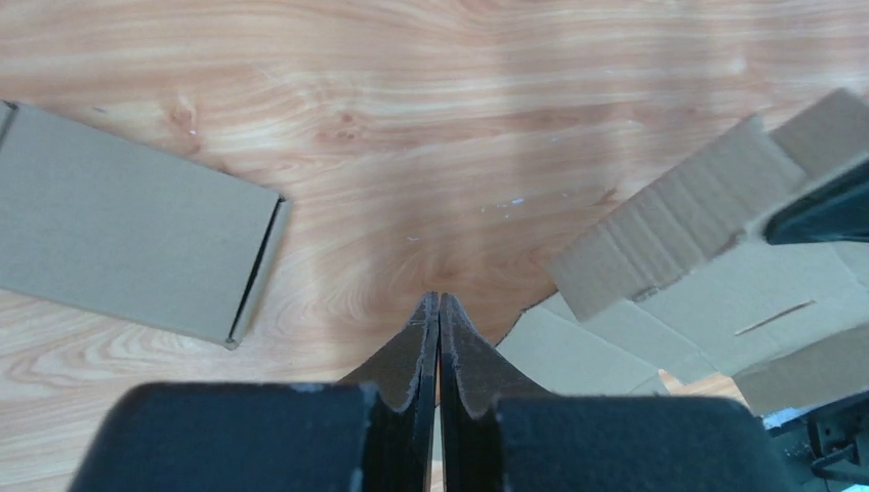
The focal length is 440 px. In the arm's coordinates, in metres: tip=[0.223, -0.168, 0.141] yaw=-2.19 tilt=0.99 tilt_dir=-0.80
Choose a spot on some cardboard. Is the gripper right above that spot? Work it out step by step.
Cardboard: at (139, 236)
Going straight down, the gripper lands at: (378, 291)
Gap right in the picture ≈ -0.125 m
Gap up in the picture ≈ 0.027 m
Picture right, in the arm's axes = (cos(yaw), sin(yaw)) = (cos(-2.19), sin(-2.19)) = (-0.580, -0.814)
Picture up, in the arm's axes = (-sin(yaw), cos(yaw)) = (0.814, -0.580)
Move = gap right * picture right + gap up * picture up = -0.125 * (-0.580, -0.814) + 0.027 * (0.814, -0.580) = (0.094, 0.086) m
Goal = tip + move = (0.223, -0.168) + (0.094, 0.086) = (0.317, -0.082) m
Distance to move = sqrt(0.094^2 + 0.086^2) = 0.127 m
Lined up (within 0.02 m)? 0.127 >= 0.02, so no
